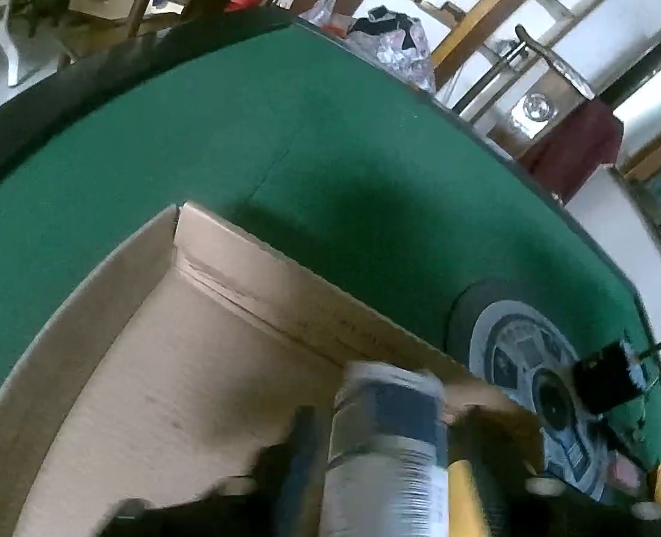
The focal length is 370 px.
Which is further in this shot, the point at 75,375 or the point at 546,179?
the point at 546,179

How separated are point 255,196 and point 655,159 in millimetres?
2061

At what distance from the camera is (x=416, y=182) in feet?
0.98

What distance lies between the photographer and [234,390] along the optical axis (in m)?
0.13

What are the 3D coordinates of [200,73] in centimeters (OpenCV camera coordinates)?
(-10.6, -15.6, 25.3)

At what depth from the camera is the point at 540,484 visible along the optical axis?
0.06 m

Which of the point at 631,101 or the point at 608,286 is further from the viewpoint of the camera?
the point at 631,101

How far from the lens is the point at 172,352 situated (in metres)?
0.13

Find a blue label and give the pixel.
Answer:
[408,411]

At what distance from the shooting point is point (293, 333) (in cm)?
15.0

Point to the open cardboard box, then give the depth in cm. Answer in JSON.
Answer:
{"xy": [144, 367], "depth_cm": 11.7}

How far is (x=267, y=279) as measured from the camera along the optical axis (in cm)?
13.9

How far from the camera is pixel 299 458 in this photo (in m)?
0.09

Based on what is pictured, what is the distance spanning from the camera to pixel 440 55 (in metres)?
1.63

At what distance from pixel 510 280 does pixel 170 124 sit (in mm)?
282

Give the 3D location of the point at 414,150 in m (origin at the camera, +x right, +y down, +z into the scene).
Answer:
(0.078, -0.117, 0.341)

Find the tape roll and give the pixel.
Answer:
(467, 500)

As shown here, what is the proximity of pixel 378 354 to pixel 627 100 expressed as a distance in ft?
6.04

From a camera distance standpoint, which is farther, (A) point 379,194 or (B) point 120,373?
(A) point 379,194

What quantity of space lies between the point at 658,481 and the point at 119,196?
1.529 feet
